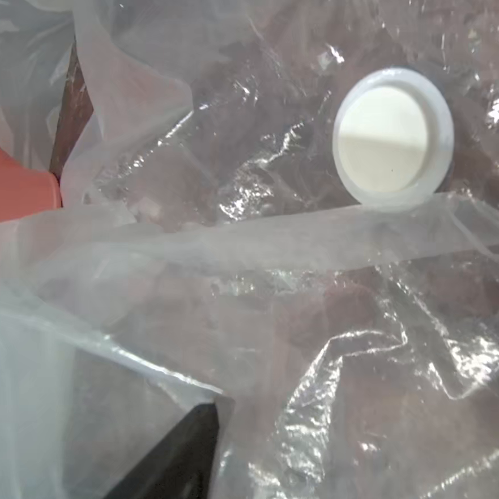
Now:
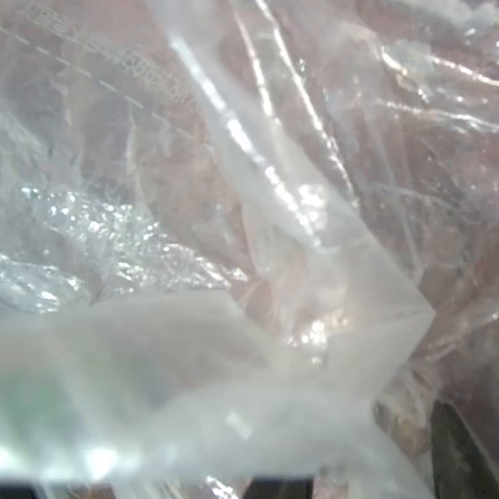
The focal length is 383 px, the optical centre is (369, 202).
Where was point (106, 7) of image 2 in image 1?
[125, 294]
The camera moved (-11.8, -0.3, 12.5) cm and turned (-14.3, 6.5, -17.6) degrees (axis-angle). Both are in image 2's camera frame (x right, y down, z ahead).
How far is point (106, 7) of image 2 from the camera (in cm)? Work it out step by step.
Match in image 1: (125, 294)
Lens distortion: small, but non-square pixels can throw off triangulation
Depth: about 13.2 cm
